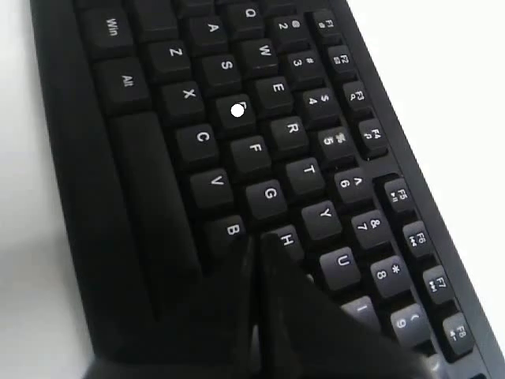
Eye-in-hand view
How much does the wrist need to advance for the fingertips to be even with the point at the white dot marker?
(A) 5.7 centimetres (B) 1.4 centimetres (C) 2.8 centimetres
(A)
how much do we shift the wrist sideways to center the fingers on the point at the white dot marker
Left by 0.7 centimetres.
